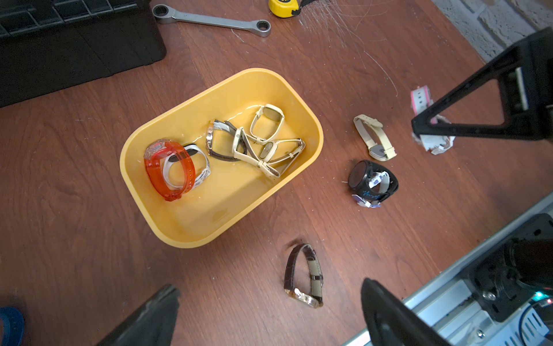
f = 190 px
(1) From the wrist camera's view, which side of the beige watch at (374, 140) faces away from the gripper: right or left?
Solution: Right.
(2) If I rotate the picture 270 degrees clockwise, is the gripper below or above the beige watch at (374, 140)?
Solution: Below.
